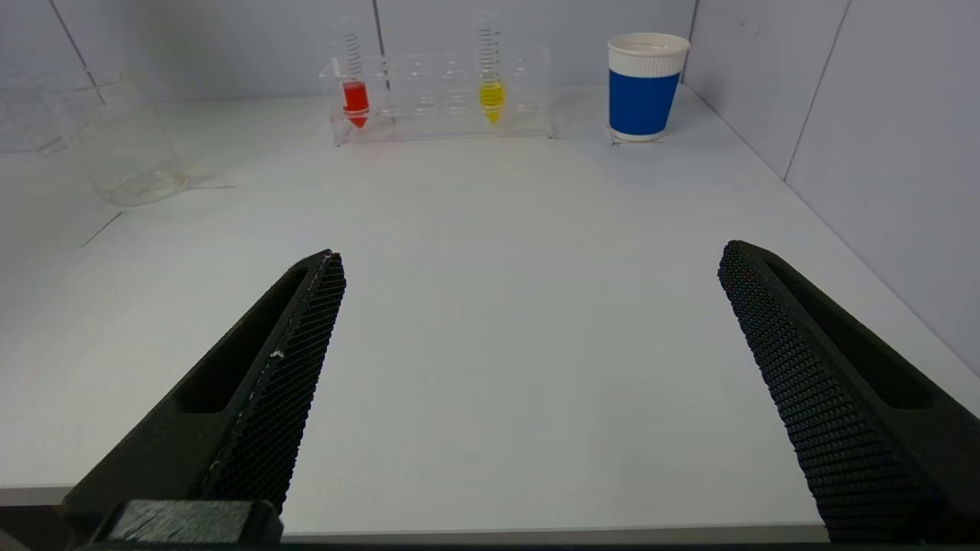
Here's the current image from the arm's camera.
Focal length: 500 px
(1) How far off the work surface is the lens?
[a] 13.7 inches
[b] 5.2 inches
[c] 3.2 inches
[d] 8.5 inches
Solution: [d]
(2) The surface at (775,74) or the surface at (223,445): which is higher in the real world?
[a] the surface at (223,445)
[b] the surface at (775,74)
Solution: [a]
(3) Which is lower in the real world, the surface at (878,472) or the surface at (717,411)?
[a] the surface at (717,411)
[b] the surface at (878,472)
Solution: [a]
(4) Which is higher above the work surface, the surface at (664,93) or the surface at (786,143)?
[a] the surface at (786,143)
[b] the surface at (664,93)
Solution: [b]
